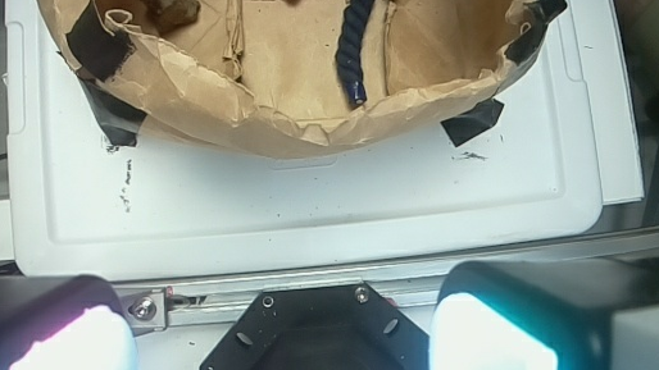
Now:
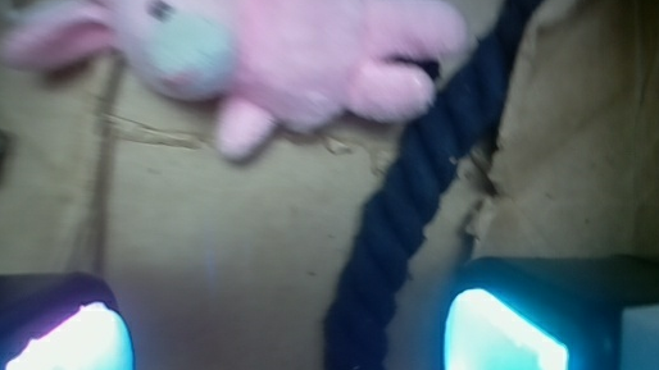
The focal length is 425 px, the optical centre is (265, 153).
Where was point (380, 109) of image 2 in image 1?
out of view
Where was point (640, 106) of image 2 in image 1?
out of view
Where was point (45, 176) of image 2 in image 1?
[215, 15]
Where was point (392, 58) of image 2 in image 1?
out of view
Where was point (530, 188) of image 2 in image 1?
[408, 0]
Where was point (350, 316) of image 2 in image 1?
[343, 47]
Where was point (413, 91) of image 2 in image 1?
out of view
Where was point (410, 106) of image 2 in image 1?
out of view
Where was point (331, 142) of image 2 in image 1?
out of view
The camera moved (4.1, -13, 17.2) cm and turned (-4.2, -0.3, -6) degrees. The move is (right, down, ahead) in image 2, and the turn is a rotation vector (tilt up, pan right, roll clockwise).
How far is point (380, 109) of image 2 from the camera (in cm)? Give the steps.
Match in image 1: out of view, so can't triangulate
Depth ≈ 10.1 cm
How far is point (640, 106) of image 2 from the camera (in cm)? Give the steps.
Match in image 1: out of view, so can't triangulate
Depth ≈ 11.3 cm
